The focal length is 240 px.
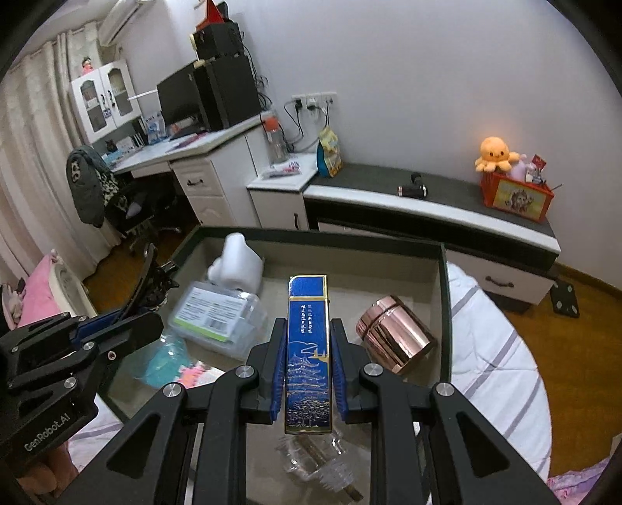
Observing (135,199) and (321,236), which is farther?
(135,199)

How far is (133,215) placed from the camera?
1.334 meters

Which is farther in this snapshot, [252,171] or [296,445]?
[252,171]

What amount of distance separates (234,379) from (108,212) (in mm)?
1817

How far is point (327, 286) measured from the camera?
12.0 centimetres

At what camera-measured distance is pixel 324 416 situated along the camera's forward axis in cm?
8.3

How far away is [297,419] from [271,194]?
1073 millimetres

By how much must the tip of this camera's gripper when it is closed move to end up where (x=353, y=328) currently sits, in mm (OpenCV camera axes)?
(41, 20, 81)

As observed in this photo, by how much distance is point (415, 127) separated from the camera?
883 mm

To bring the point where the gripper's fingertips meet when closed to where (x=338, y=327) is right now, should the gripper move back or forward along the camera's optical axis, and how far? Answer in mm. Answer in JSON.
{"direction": "back", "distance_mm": 19}

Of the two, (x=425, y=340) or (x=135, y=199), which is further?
(x=135, y=199)

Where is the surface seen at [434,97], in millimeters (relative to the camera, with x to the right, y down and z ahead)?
(550, -730, 735)

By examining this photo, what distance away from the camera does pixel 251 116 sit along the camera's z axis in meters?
1.029

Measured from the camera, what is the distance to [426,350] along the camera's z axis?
0.482 feet

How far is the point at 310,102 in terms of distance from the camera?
99.9 cm

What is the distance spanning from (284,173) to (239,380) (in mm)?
1120

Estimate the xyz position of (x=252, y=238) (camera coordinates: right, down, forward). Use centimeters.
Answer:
(-6.0, -3.1, 26.0)

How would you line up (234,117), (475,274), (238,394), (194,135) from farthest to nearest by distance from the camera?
1. (194,135)
2. (234,117)
3. (475,274)
4. (238,394)

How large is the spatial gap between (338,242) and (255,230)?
90mm

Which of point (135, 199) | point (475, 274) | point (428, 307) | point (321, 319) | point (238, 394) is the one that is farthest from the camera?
point (135, 199)

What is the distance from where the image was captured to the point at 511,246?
2.225 ft

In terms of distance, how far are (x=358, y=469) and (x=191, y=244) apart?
0.287 meters

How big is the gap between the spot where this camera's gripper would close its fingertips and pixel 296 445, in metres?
0.100

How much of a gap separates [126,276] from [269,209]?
1340mm

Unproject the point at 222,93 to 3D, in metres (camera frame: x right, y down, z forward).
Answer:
(-0.383, -0.792, 0.837)

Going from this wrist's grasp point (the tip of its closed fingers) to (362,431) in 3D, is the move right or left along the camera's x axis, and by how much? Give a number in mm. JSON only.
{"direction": "right", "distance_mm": 41}

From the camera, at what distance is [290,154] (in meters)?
1.251
